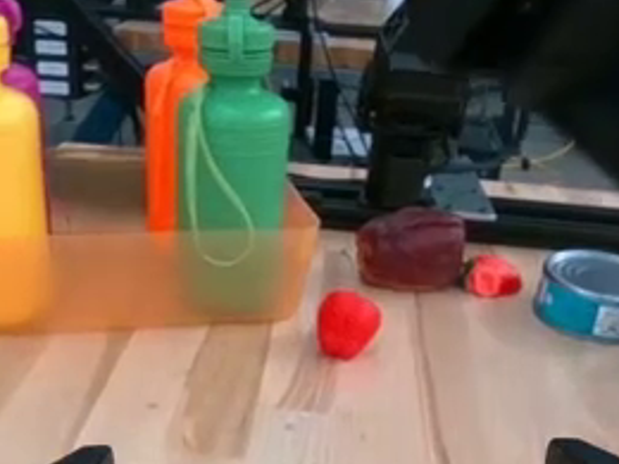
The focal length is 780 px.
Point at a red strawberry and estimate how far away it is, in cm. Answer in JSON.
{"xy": [351, 315], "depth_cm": 47.7}
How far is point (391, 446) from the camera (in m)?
0.407
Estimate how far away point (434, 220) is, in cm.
56.0
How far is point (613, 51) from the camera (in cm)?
17.1
